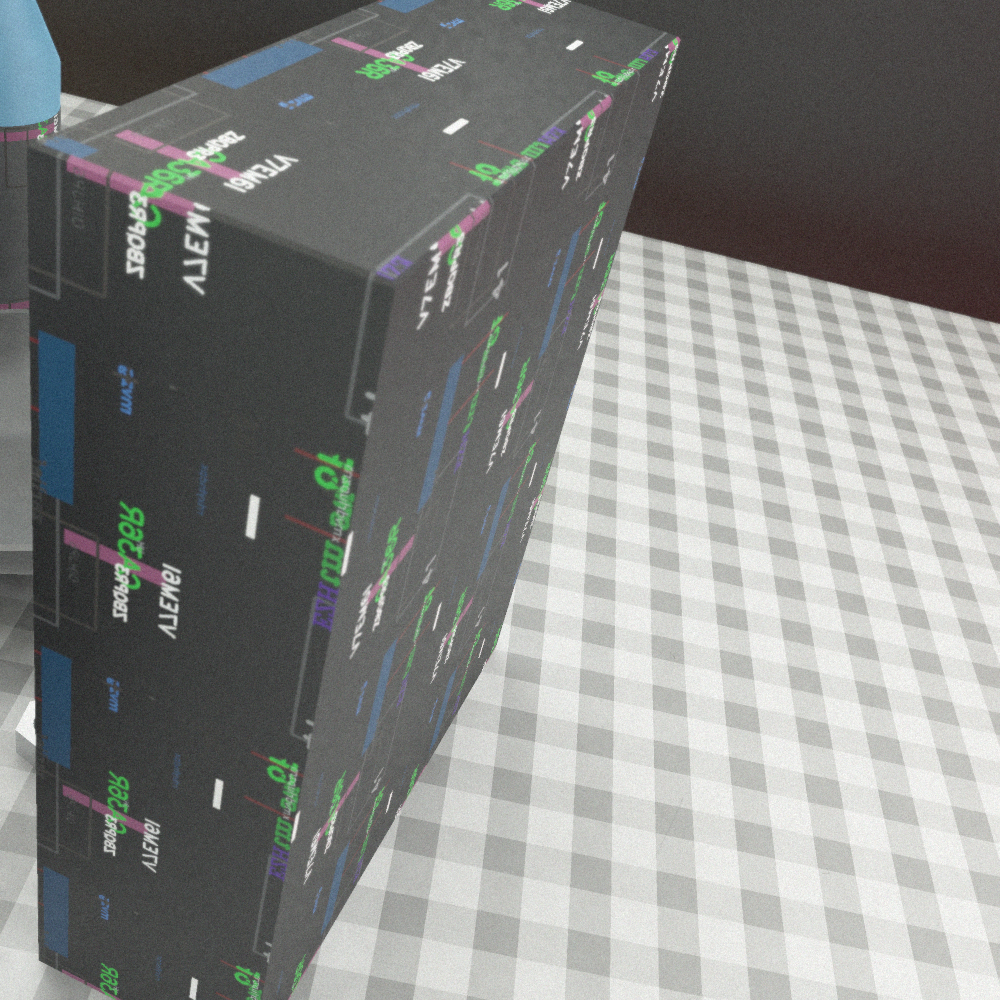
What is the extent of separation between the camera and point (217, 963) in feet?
0.903

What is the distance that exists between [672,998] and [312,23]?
66.4 cm

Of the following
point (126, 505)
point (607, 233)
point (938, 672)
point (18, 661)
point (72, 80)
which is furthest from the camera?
point (72, 80)

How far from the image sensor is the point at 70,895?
0.928 ft

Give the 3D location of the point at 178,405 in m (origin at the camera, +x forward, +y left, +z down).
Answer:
(0.193, 0.051, -0.015)

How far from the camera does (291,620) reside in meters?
0.209

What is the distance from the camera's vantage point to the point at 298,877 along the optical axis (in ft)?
0.860

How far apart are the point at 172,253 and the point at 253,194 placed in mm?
15

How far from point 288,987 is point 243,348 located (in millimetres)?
189

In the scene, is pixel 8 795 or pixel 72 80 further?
pixel 72 80

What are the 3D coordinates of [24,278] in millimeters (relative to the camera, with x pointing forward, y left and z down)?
(487, 191, -89)

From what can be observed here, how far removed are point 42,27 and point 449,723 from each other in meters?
0.295

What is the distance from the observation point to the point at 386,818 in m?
0.347

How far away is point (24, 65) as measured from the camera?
0.439 meters

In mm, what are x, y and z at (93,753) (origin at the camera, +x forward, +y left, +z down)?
(250, 84, 52)

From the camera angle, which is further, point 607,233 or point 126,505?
point 607,233

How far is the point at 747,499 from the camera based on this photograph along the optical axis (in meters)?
0.543

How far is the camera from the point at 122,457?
204 mm

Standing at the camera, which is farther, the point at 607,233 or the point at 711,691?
the point at 711,691

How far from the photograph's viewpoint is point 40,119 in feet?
1.492

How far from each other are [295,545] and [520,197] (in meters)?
0.073

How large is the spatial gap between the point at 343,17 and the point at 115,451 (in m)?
0.112

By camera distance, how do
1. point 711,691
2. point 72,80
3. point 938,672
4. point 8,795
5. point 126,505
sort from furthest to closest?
point 72,80
point 938,672
point 711,691
point 8,795
point 126,505
